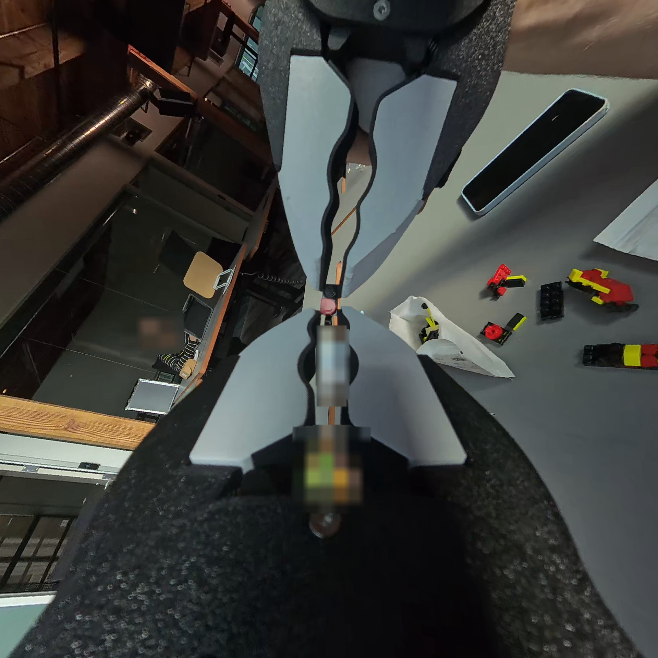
The range from the camera to the red stud located at (328, 305) is 13.5 centimetres.
The range from the camera to the point at (465, 192) is 40.8 centimetres.
The range from the camera to the point at (234, 350) is 247.6 centimetres.
The range from the camera to the point at (170, 205) is 483.7 centimetres.
The range from the camera to the point at (483, 79) is 10.0 centimetres.
The range from the camera to the point at (191, 254) is 210.7 centimetres.
